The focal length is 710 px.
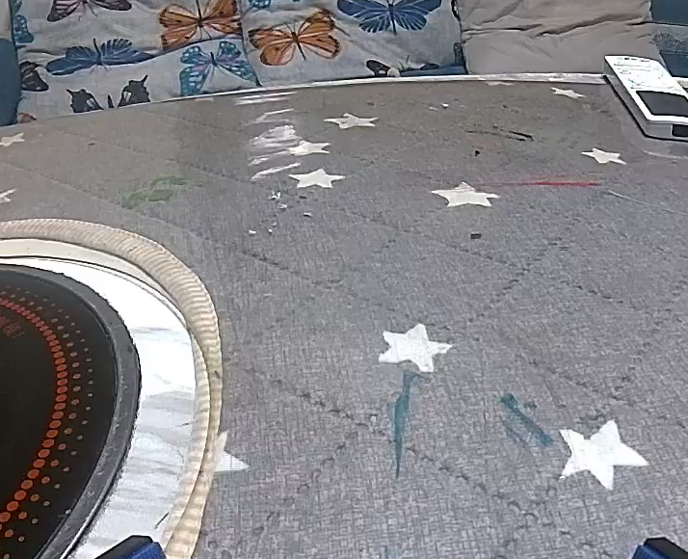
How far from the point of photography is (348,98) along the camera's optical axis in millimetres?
464

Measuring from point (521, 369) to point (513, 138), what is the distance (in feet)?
0.70

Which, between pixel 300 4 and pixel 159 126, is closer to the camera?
pixel 159 126

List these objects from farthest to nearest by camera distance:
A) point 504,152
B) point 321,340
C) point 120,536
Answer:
point 504,152 > point 321,340 > point 120,536

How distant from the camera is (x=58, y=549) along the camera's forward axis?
0.16 metres

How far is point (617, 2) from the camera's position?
69.83 inches

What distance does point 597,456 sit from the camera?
17.7 cm

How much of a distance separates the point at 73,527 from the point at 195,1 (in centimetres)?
167.7

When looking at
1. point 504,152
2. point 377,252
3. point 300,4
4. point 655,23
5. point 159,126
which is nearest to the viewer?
point 377,252

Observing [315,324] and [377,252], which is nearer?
[315,324]

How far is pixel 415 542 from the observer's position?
0.516ft

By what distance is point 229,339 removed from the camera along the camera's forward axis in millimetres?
233

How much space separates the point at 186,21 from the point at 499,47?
0.78 meters

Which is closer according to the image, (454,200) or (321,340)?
(321,340)

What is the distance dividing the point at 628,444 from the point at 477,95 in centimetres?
32.9

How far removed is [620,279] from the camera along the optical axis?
256 mm

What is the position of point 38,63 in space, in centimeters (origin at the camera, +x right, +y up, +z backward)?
(-75.2, 54.7, -160.5)

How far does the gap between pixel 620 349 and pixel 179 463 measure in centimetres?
13.9

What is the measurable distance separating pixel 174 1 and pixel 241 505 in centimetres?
168.5

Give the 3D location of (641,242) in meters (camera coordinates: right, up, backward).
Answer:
(0.122, 0.018, -0.281)

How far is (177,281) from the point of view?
266 mm

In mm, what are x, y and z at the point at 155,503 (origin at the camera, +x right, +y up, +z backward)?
(-50, -57, -176)

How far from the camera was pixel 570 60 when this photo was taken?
1750mm
